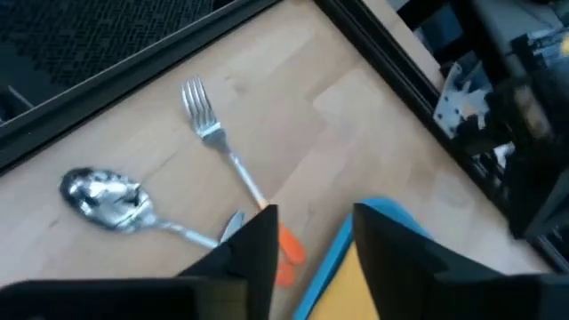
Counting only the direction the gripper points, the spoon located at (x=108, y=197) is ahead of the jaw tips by 8.1cm.
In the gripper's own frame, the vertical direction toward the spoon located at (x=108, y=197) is down.
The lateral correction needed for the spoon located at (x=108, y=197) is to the left.
